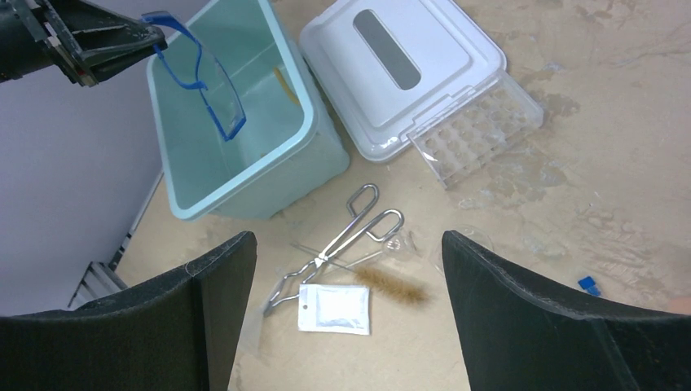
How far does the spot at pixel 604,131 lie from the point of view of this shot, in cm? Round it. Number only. 37
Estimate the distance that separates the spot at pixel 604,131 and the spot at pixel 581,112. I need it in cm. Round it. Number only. 3
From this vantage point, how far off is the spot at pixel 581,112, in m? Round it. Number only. 0.39
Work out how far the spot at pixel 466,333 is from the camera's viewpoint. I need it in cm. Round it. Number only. 12
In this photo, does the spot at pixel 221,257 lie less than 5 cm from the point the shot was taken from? no
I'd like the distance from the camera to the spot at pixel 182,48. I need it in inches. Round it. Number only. 20
